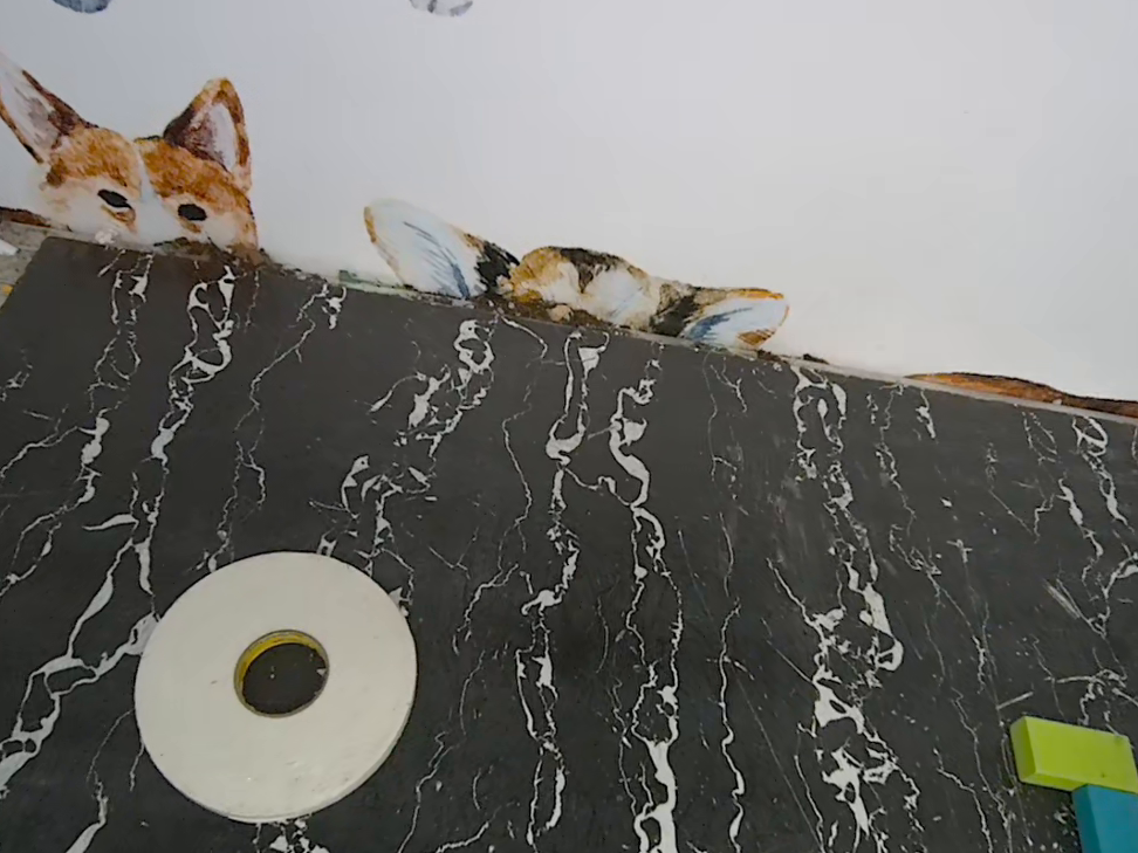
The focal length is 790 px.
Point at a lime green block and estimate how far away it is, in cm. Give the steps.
Location: (1067, 756)
Endpoints: (1011, 746), (1136, 770)
Apparent size = √((1136 − 1011)² + (770 − 746)²) = 127 px
True size ≈ 6.6 cm
Depth = focal length × true size / apparent size = 790 × 6.6 / 127 = 41.1 cm
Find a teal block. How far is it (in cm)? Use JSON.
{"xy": [1113, 829], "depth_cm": 39.1}
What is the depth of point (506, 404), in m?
0.49
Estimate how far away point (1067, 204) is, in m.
0.48
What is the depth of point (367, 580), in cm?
39.5
